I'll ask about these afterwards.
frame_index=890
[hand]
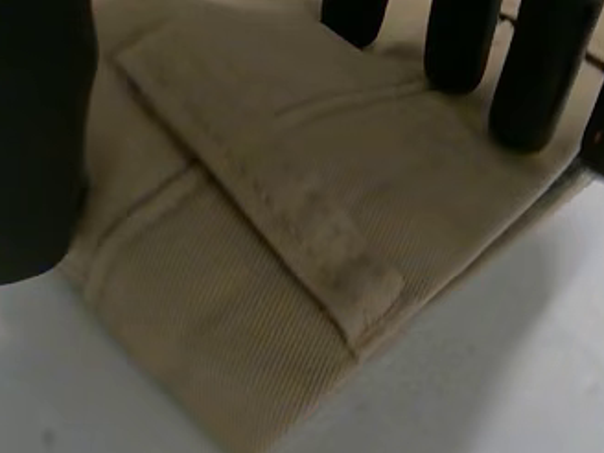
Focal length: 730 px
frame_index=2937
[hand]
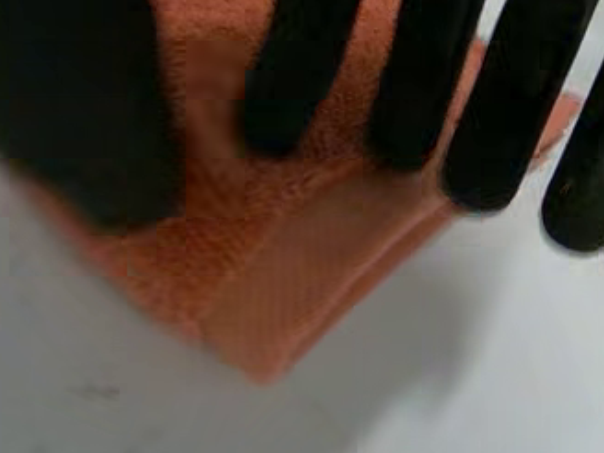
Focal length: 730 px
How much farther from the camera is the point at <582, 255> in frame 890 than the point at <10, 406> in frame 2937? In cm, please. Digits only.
7.5
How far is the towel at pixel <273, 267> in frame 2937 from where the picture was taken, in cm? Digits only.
12.8
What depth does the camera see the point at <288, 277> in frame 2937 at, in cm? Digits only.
12.9
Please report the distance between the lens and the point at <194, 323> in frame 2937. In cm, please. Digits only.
12.7
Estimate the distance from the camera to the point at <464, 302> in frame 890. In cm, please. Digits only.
15.6
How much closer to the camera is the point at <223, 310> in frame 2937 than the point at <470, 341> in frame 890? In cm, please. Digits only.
2.2
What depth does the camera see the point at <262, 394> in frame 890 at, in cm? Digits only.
11.4
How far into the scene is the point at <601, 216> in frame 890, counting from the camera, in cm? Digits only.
20.1
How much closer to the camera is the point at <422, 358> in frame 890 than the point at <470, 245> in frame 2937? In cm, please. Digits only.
6.0
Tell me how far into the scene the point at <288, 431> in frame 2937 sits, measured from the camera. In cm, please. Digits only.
13.2
